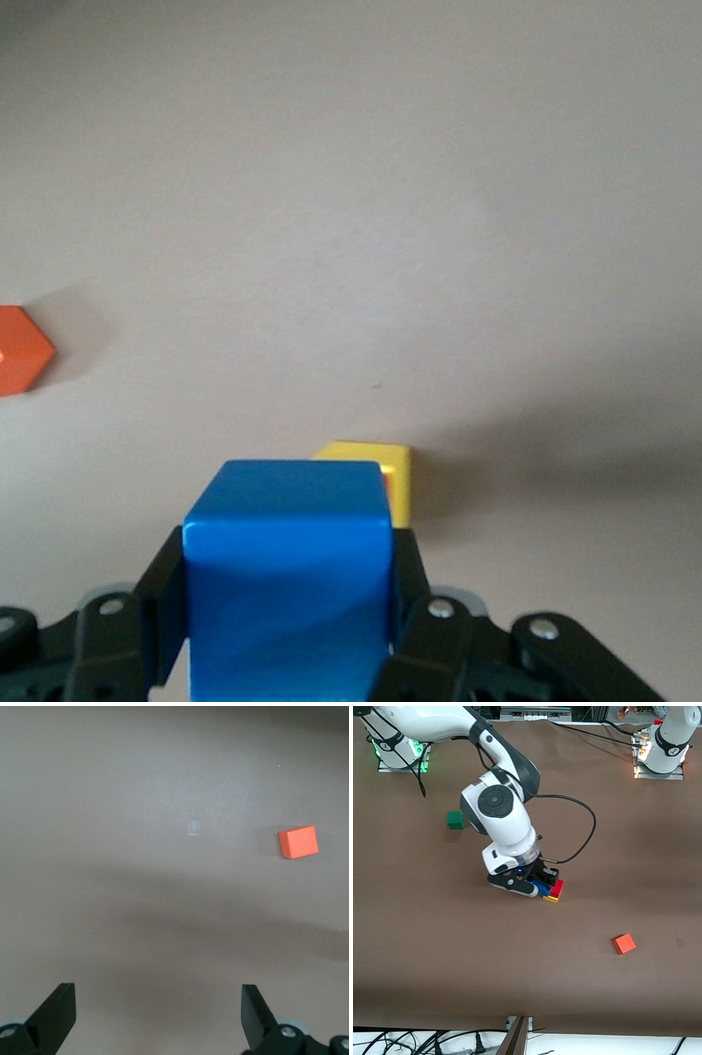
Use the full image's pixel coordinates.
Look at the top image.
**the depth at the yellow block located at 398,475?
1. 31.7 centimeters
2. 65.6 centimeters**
1

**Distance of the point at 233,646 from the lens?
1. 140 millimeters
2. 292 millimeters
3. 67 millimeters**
1

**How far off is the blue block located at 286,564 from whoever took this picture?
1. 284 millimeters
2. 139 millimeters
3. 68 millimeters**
2

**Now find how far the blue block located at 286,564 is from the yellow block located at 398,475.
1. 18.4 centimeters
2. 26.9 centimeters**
1

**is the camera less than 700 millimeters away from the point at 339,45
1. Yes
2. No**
1

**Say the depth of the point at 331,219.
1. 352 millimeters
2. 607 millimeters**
1

